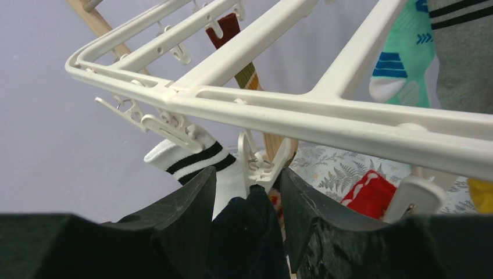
[INFO] end effector tip to the small white clip seen at 238,13 distance: 343 mm
